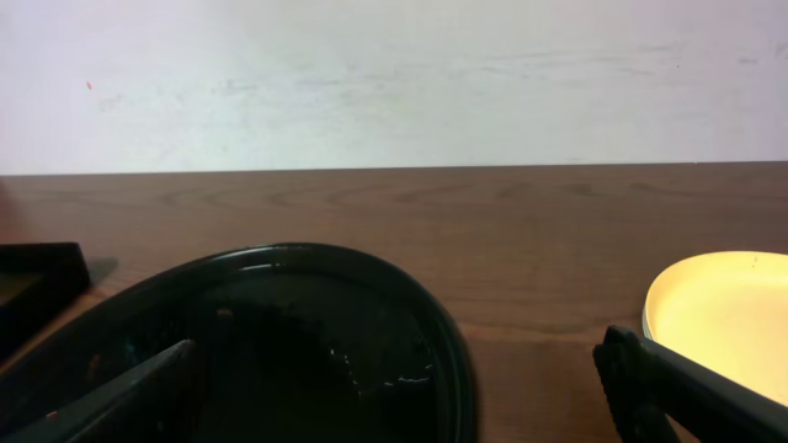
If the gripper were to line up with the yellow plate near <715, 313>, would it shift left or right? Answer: right
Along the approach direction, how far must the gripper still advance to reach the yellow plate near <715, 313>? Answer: around 182 mm
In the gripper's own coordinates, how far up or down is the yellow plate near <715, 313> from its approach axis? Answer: down: 124 mm
